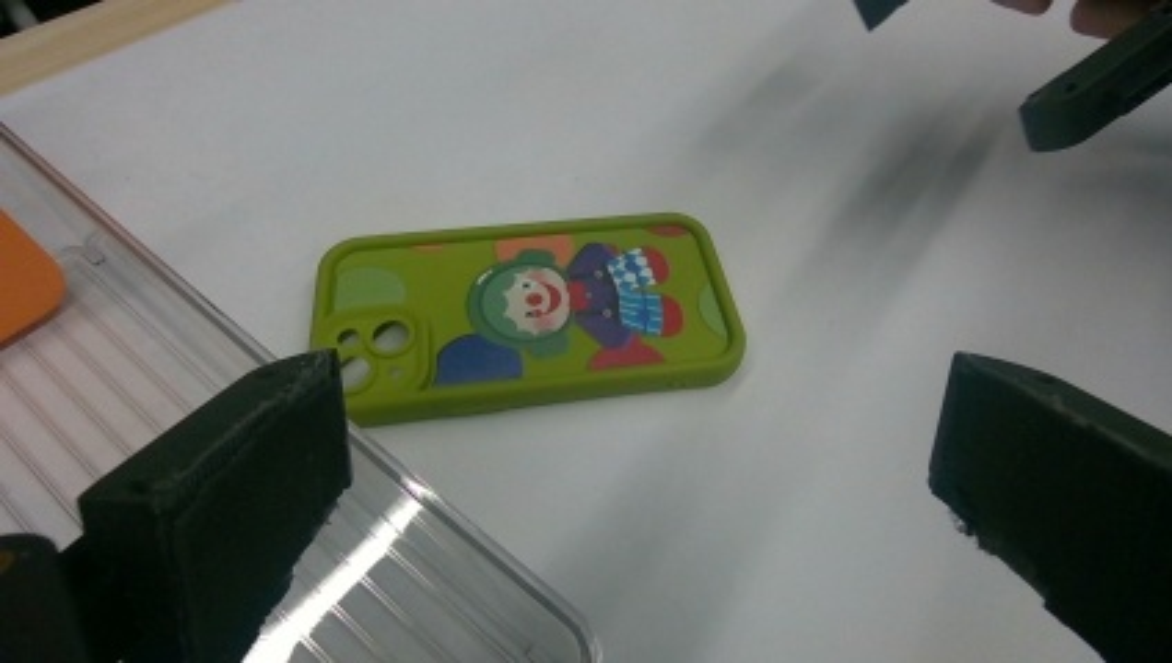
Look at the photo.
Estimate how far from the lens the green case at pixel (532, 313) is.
22 centimetres
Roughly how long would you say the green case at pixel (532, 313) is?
15 centimetres
